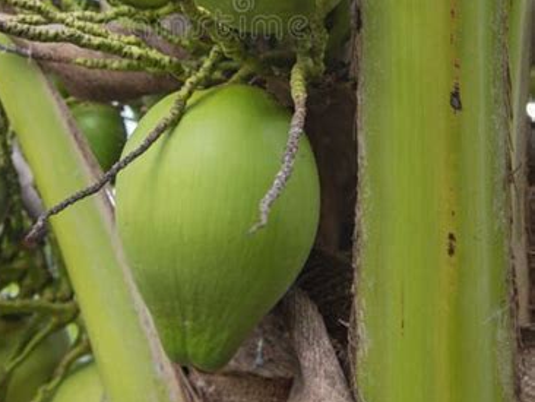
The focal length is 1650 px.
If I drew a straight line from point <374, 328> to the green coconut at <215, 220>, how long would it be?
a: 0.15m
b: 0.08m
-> a
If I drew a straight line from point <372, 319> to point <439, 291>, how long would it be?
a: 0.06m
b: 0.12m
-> a
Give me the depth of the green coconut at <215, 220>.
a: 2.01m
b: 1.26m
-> b
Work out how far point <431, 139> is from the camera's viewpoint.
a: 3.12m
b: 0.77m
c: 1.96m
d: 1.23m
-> d
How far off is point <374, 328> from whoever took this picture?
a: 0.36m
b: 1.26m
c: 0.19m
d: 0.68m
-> b
